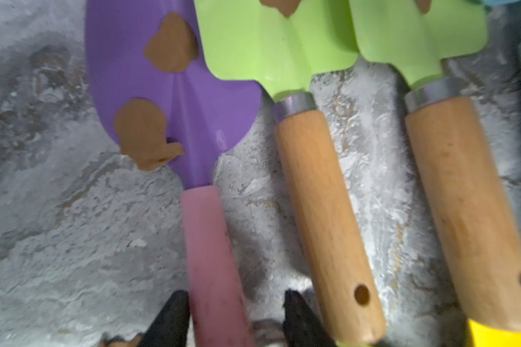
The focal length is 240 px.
(1) how far do the fingers have to go forward to get to the purple-bladed hand trowel at column 210, row 108
Report lengths in cm. Round it.
Solution: 5
(2) Work out how much the end effector should move sideways and vertically to point at the purple-bladed hand trowel at column 210, row 108. Report lengths in cm. Round it.
Solution: left: 1; up: 6
